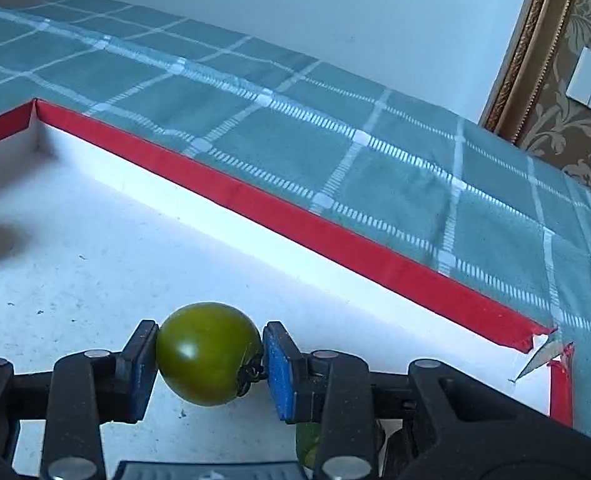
Please give distance of the spot at pixel (408, 187) from the red-walled box located at (346, 241).
About 0.146 m apart.

What's the 3D distance the green tomato located at (208, 354) to the spot at pixel (235, 85)?
About 0.328 m.

distance the spot at pixel (457, 110) and the spot at pixel (94, 91)
Looks like 0.637 m.

